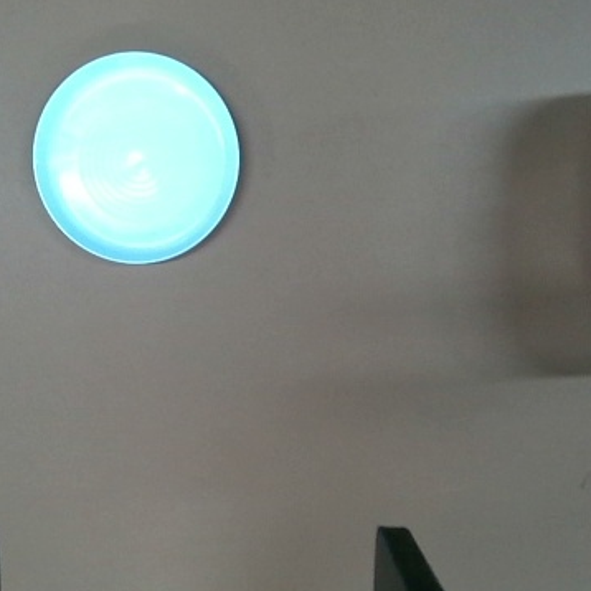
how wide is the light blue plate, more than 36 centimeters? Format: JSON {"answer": false}
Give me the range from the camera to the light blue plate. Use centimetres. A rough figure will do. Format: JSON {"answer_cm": 58}
